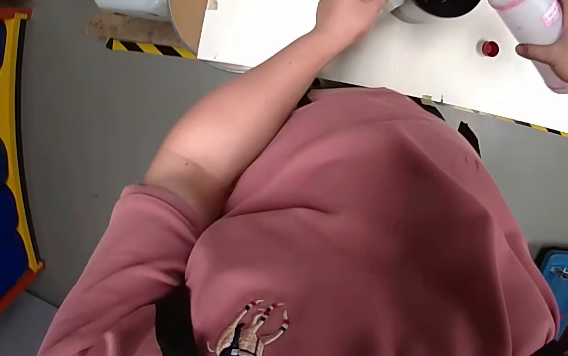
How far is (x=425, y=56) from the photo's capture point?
63.1 cm

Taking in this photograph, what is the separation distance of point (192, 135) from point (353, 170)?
0.508 feet

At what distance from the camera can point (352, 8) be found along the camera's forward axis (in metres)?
0.393

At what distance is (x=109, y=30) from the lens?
1.285 metres

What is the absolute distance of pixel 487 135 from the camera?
1.424 metres

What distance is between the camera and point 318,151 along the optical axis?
11.47 inches

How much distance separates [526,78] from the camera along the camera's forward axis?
2.006 feet

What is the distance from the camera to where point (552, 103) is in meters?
0.624

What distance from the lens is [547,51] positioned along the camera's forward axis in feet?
1.054

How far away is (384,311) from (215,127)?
0.227 meters

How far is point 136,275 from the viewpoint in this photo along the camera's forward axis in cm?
20.5

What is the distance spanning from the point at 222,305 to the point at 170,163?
16.3 cm

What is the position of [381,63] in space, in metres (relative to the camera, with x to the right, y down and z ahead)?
(0.185, -0.223, 0.646)

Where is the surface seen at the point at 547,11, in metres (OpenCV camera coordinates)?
(0.307, -0.200, 0.304)

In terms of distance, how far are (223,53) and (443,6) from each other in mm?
870

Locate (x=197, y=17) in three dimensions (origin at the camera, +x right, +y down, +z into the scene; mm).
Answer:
(-189, -313, 653)
